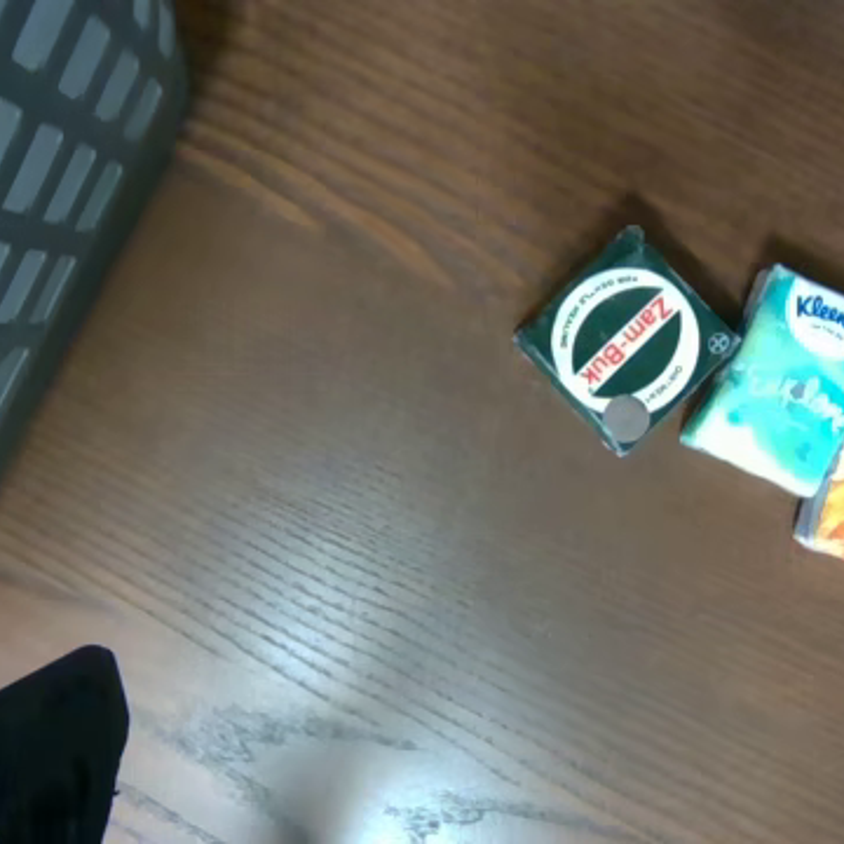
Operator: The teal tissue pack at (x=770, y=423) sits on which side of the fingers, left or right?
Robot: That's right.
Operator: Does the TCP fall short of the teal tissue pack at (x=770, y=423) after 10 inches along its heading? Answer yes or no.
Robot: No.
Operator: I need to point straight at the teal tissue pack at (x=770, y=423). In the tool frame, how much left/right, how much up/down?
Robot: It's 4.2 inches to the right and 2.0 inches down in the gripper's frame.
